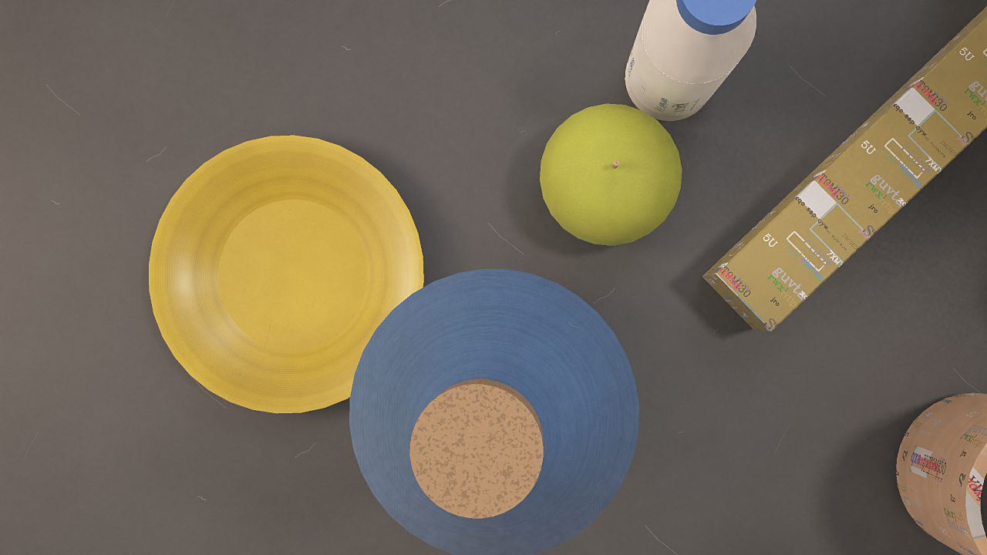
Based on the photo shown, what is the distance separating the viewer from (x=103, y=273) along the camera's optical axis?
1.795 feet

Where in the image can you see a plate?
(281, 270)

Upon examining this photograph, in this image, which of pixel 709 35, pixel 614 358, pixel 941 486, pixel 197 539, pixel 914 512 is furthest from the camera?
pixel 197 539

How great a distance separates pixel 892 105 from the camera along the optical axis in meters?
0.488

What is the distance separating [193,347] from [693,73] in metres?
0.291

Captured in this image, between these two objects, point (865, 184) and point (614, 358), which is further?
point (865, 184)

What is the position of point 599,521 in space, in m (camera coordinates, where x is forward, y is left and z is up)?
(0.530, -0.056, -0.129)

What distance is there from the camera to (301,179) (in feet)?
1.750

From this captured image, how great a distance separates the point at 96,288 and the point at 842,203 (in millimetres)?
393

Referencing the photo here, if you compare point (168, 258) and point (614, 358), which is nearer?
point (614, 358)

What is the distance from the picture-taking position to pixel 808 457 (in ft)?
1.726

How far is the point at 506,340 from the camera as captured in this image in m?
0.266

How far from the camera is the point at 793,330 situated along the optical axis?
528mm

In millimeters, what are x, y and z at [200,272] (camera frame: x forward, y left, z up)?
(536, 157, 3)

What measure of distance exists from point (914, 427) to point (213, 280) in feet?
1.229

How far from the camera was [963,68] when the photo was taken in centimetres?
48.5

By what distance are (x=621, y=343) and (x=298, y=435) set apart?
0.180 m

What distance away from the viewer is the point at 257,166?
0.530 meters
